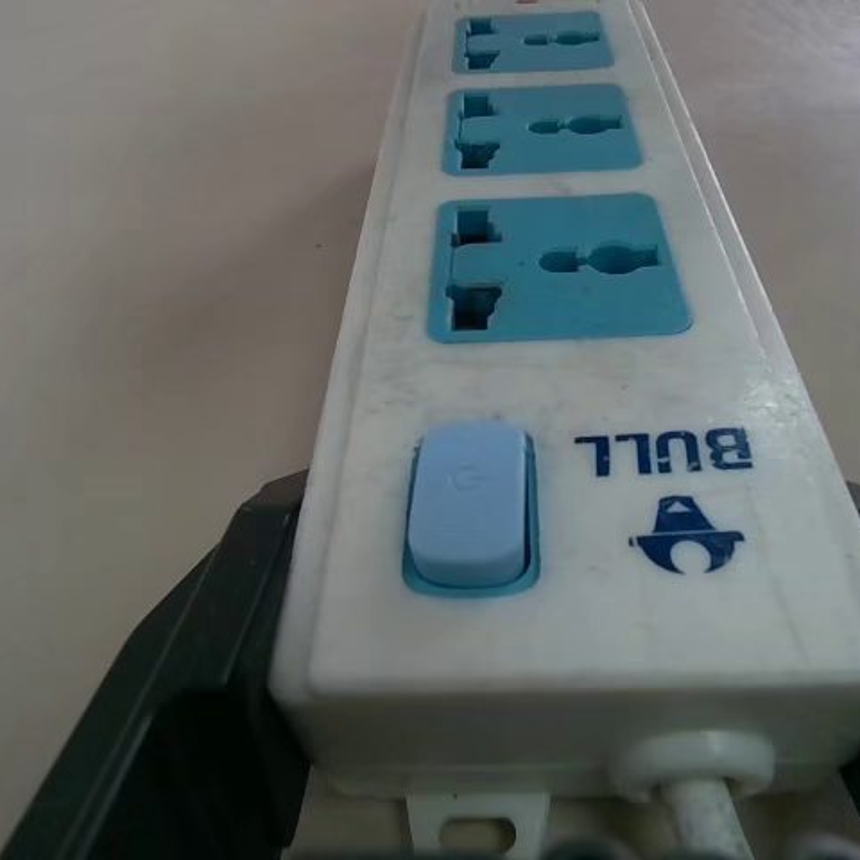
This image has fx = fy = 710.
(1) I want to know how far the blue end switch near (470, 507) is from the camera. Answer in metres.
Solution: approximately 0.065 metres
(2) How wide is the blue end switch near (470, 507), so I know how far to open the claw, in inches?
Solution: approximately 0.5 inches
